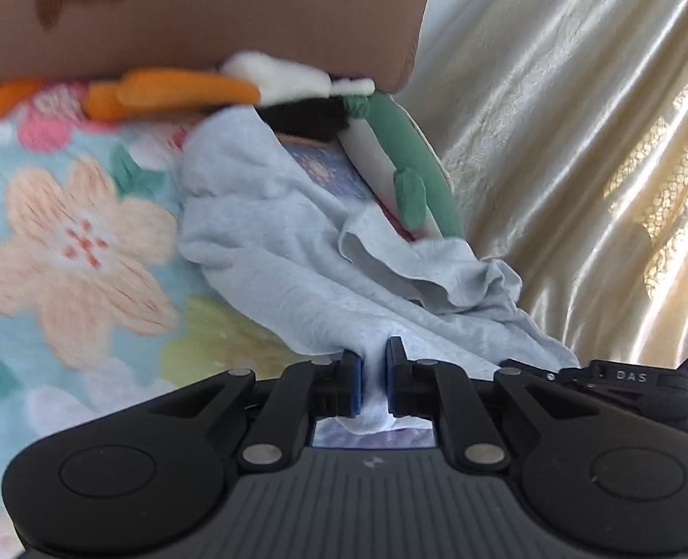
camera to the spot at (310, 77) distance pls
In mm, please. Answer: I'd say 416 mm.
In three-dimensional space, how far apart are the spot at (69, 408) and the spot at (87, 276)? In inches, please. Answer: About 3.8 in, straight-line.
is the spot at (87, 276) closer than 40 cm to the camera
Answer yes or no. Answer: yes
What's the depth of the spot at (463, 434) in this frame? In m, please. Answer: Estimated at 0.066 m.
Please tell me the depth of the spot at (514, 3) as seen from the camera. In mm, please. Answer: 594 mm or so.
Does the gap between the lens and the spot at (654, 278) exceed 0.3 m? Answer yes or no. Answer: yes
